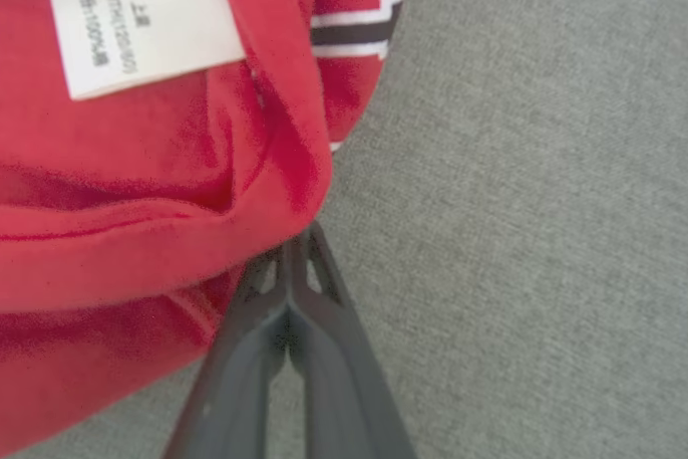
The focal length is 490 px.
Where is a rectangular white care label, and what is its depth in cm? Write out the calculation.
Pixel: (144, 26)
Edge pixels: (59, 41), (229, 6)
Size in pixels = sqrt((229 - 59)^2 + (41 - 6)^2) = 174 px
Actual size: about 3.1 cm
Depth = focal length * actual size / size in pixels = 490 * 3.1 / 174 = 8.7 cm
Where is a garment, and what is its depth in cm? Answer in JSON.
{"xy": [44, 232], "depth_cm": 7.9}
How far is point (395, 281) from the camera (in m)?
0.109
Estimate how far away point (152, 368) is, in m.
0.096
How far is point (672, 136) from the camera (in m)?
0.125
